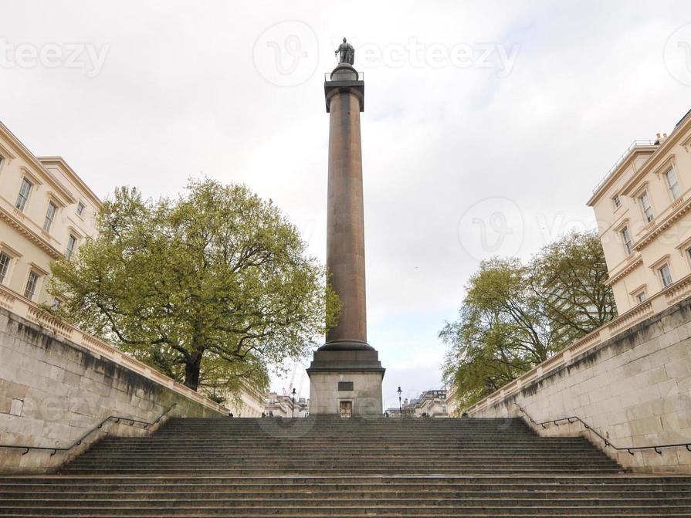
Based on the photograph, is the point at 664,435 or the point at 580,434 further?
the point at 580,434

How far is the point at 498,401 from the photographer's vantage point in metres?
25.0

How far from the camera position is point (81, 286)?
23176 millimetres

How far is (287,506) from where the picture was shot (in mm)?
9649

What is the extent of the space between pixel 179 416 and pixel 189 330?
388 centimetres

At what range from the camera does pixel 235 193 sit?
2671 cm

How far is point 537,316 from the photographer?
3463 centimetres

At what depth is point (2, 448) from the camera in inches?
473

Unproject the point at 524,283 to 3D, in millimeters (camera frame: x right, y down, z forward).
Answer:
(13284, 1795, 35286)

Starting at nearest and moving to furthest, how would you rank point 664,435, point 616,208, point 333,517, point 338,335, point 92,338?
point 333,517
point 664,435
point 92,338
point 338,335
point 616,208

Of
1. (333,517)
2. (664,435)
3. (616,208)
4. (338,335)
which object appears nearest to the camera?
(333,517)

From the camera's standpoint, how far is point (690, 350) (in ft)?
38.4

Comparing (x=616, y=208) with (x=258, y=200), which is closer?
(x=258, y=200)

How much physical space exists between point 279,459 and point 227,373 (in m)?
17.3

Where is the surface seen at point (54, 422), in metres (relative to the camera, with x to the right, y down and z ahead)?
(-8.70, 4.86, 14.02)

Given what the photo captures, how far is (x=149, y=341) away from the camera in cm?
2302

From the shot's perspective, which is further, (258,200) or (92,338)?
(258,200)

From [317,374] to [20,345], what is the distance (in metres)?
12.3

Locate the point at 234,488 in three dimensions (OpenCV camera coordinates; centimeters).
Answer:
(-252, 516, 1067)

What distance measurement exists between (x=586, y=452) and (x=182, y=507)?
39.9 feet

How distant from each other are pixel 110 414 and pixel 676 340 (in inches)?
703

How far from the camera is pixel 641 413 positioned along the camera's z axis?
13.4m

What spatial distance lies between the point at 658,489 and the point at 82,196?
35729mm
